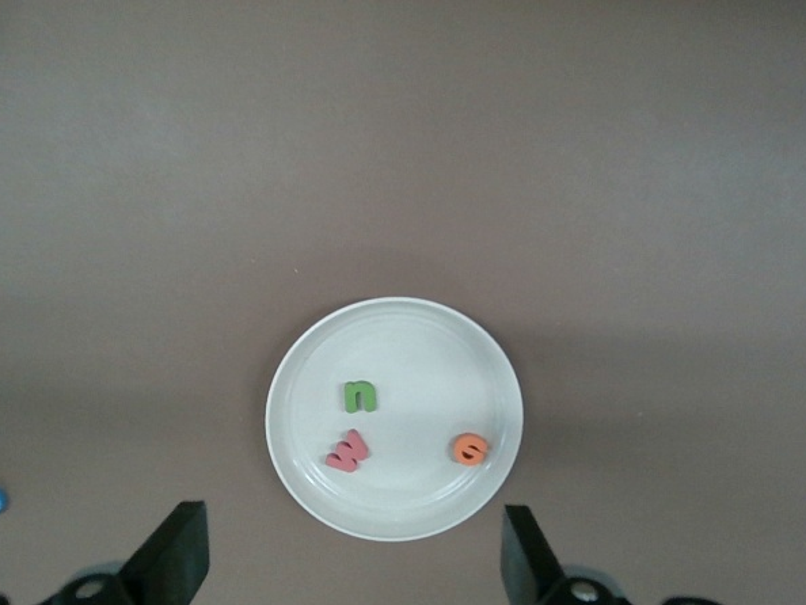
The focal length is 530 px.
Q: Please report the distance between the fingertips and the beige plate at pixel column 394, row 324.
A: About 9.9 in.
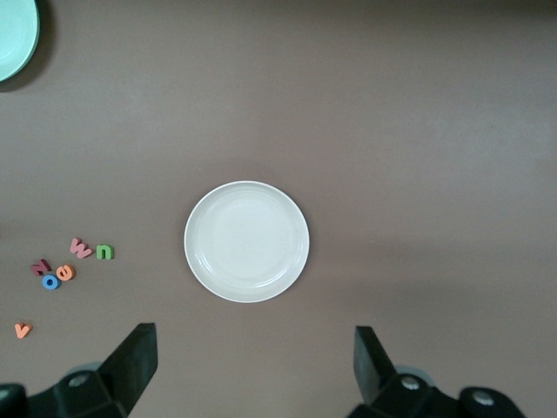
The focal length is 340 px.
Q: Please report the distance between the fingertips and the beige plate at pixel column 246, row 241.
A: About 15.5 in.
